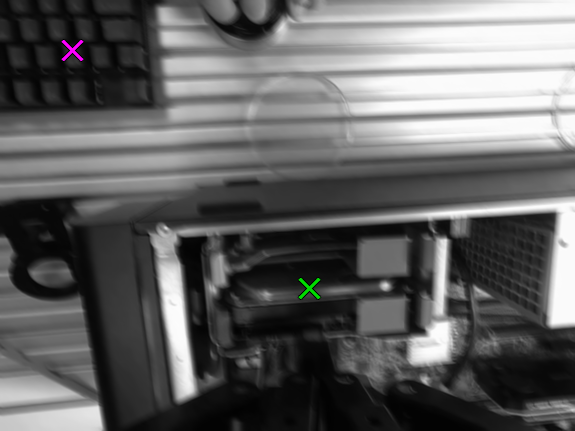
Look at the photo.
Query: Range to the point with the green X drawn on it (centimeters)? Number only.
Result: 18.7
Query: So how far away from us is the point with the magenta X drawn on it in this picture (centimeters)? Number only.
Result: 26.1
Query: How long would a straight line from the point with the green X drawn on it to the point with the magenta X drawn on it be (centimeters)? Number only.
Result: 24.8
